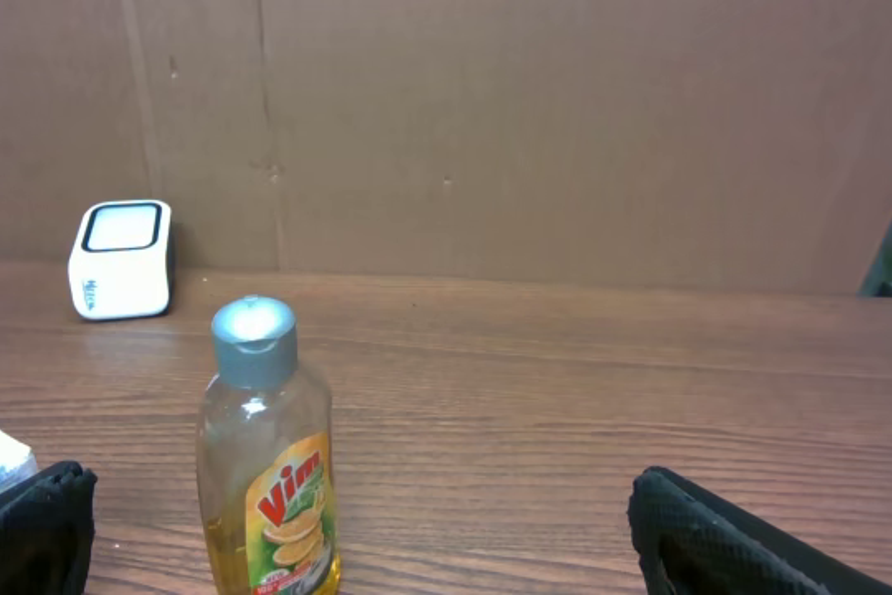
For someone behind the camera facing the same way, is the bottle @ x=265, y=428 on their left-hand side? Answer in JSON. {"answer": "yes"}
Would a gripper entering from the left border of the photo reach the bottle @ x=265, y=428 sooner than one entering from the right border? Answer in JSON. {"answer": "yes"}
